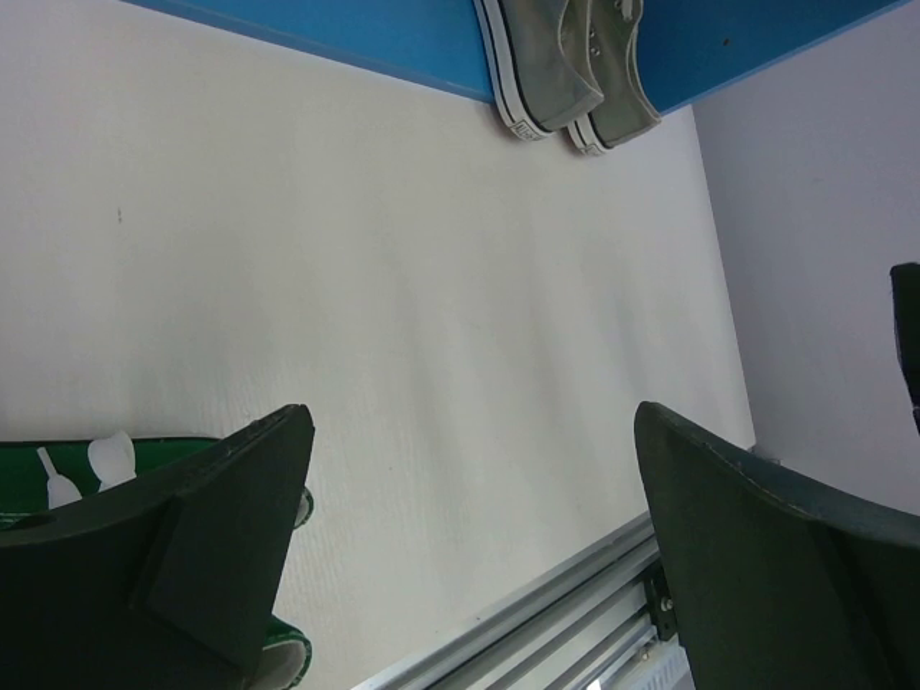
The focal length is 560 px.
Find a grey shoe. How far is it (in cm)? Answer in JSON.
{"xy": [535, 39], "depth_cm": 44.6}
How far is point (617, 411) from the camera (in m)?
0.55
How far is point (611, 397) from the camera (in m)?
0.55
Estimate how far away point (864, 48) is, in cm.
69.2
